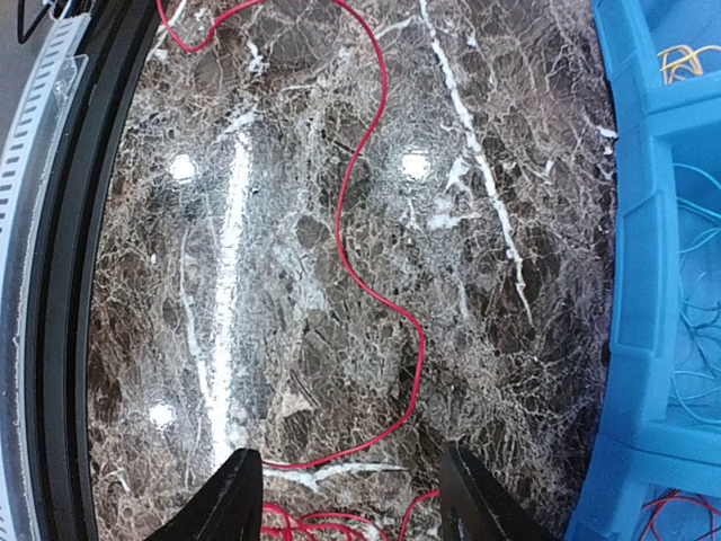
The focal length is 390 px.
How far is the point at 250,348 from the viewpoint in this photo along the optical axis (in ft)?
0.601

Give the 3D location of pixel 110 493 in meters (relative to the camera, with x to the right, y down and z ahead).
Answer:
(-0.141, 0.131, 0.172)

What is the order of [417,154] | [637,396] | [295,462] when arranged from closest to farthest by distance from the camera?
[637,396]
[295,462]
[417,154]

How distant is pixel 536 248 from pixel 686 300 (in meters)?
0.114

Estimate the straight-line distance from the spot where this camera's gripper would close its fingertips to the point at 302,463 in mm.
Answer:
94

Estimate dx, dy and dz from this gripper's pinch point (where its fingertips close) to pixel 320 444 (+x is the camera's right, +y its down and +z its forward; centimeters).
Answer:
(-1.5, 3.2, 8.2)

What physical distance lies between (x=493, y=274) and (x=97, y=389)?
226mm

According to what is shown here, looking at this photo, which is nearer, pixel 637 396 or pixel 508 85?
pixel 637 396

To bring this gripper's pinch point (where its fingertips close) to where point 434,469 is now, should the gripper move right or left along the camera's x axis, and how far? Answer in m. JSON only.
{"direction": "right", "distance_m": 0.041}

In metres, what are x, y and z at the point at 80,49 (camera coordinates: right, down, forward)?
(-0.215, -0.177, 0.221)

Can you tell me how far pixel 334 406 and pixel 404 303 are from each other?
6.0 cm

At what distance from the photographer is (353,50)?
0.682 ft

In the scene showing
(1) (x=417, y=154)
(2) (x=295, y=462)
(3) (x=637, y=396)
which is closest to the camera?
(3) (x=637, y=396)

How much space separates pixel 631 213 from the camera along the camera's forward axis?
0.499 ft

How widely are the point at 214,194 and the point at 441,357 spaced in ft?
0.472

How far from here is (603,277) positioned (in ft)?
0.597

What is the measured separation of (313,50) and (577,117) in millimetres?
167

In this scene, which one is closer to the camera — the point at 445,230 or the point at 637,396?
the point at 637,396

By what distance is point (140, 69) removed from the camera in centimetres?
21.5

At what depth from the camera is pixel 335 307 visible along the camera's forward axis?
0.185m

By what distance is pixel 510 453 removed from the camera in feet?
0.559

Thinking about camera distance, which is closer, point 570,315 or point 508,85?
point 570,315

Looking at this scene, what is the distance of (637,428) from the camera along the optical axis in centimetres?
11.9

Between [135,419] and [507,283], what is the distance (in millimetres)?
211

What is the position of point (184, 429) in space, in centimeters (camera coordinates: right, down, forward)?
(-8.7, 8.3, 17.8)

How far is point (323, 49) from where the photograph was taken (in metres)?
0.209

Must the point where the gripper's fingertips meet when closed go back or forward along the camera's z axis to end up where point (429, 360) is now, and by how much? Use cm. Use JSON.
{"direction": "forward", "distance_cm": 8.6}
